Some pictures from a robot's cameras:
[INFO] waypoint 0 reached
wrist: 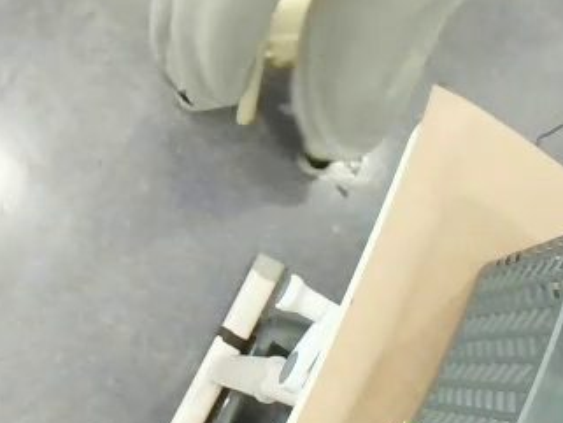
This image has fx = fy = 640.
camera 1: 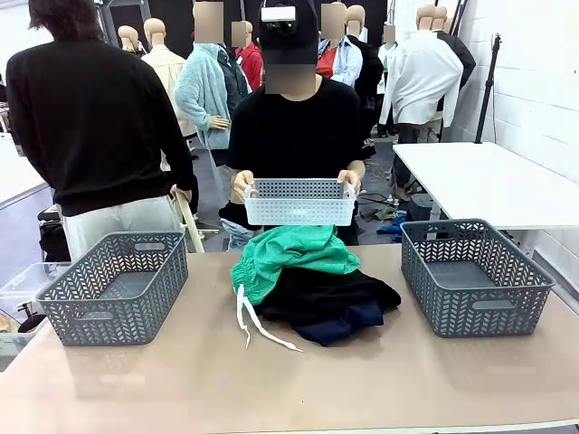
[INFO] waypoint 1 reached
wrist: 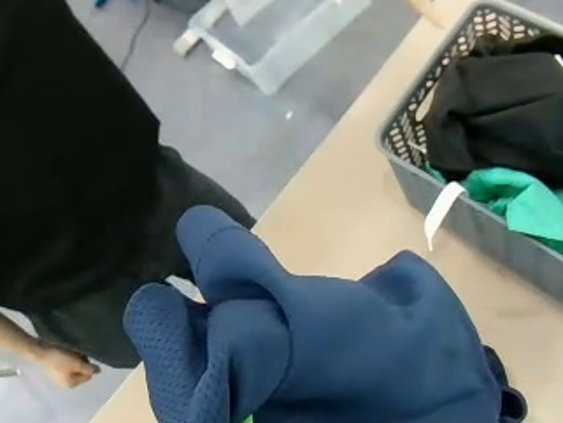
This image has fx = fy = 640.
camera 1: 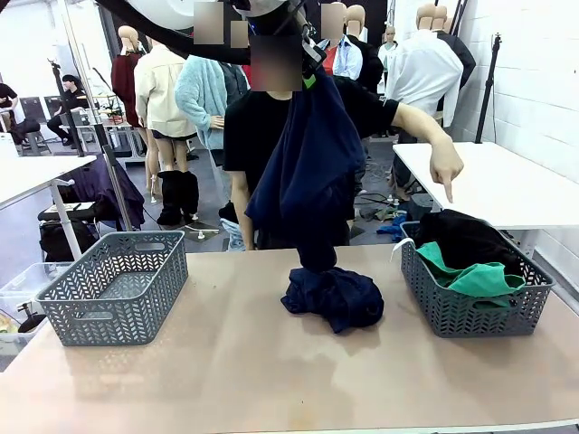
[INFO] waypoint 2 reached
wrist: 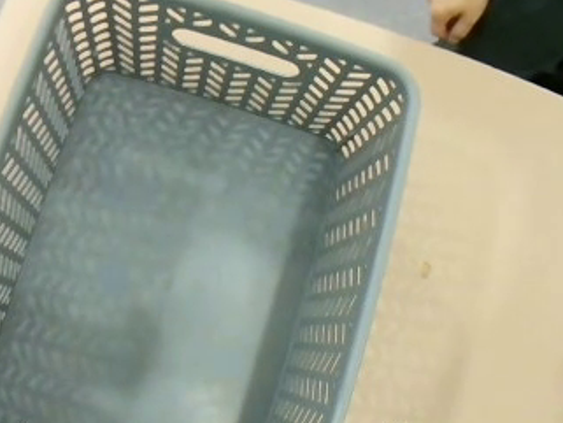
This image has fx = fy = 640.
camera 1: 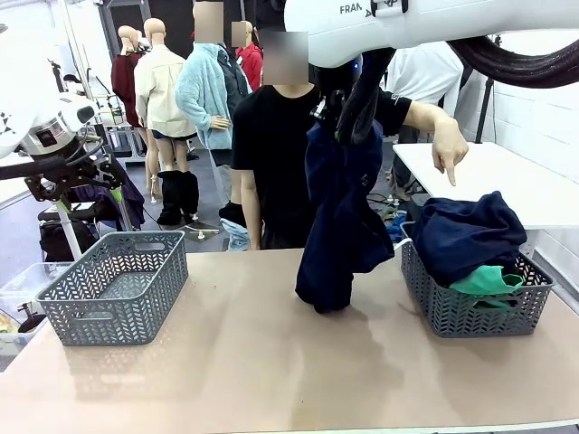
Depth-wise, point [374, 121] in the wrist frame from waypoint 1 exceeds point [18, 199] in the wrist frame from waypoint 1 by 0.5 ft.
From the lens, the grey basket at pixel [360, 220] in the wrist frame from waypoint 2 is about 1.3 ft away.
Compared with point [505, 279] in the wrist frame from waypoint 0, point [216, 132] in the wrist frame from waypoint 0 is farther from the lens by 3.0 ft.
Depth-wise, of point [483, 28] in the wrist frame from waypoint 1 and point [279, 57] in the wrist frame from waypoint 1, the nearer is point [483, 28] in the wrist frame from waypoint 1.
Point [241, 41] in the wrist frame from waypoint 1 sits 7.0 ft from the camera.
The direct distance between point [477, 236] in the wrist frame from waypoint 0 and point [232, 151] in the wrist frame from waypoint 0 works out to 3.0 ft.
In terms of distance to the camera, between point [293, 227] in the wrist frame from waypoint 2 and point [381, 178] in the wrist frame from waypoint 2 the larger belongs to point [293, 227] in the wrist frame from waypoint 2.
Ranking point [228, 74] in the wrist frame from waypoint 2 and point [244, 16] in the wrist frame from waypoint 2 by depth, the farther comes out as point [228, 74] in the wrist frame from waypoint 2.
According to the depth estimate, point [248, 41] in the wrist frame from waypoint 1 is 6.9 ft from the camera.
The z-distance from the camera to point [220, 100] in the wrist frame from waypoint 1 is 6.7 ft.
